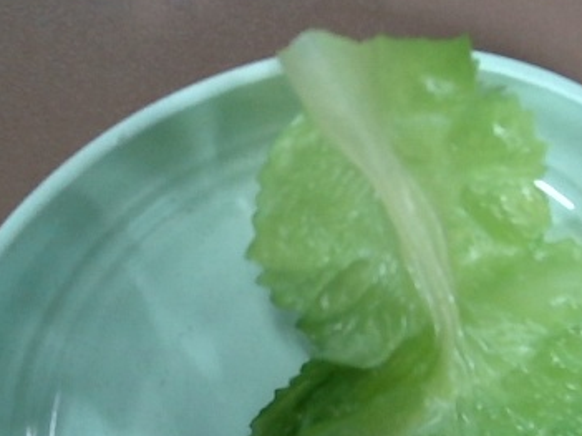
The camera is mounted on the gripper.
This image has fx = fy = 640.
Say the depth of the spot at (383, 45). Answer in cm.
Somewhere near 12.7 cm.
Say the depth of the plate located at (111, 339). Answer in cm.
Somewhere near 14.1 cm.
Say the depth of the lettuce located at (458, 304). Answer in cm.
Somewhere near 13.1 cm.
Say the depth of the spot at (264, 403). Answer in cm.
Somewhere near 15.1 cm.
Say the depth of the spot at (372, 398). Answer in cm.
Somewhere near 13.2 cm.
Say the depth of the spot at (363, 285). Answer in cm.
Somewhere near 13.2 cm.
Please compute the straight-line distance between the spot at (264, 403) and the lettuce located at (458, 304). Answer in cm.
Around 5.3 cm, point to point.
